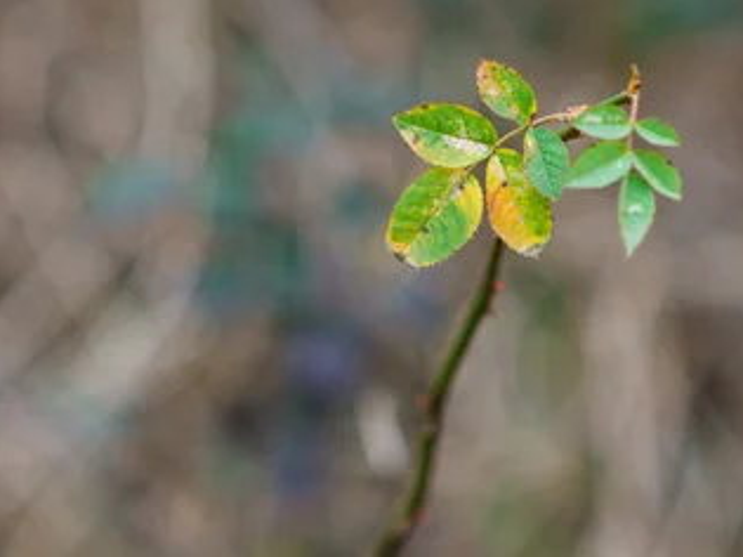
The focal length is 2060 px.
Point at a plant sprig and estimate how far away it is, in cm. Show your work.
Position in the image: (524, 168)
Edge pixels: (399, 197), (678, 142)
Size in pixels = sqrt((678 - 399)**2 + (197 - 142)**2) = 284 px
Physical size ~ 6.5 cm
Depth = focal length * physical size / size in pixels = 2060 * 6.5 / 284 = 47.1 cm
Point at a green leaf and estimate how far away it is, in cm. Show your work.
Position in the image: (517, 204)
Edge pixels: (498, 152), (534, 253)
Size in pixels = sqrt((534 - 498)**2 + (253 - 152)**2) = 107 px
Physical size ~ 2.4 cm
Depth = focal length * physical size / size in pixels = 2060 * 2.4 / 107 = 46.2 cm
